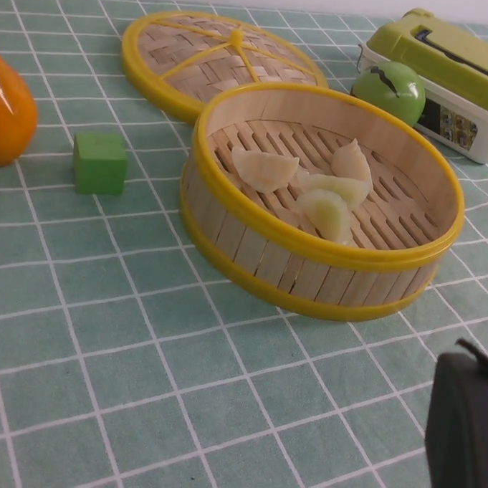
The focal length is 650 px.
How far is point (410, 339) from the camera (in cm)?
49.9
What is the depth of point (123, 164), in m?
0.508
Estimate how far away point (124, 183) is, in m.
0.541
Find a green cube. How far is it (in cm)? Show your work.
Location: (99, 157)
Opposite edges: (99, 133), (99, 193)
Size in pixels = 193 - 133 = 60 px
Physical size ≈ 4.8 cm
Depth = focal length × physical size / size in pixels = 650 × 4.8 / 60 = 52.0 cm
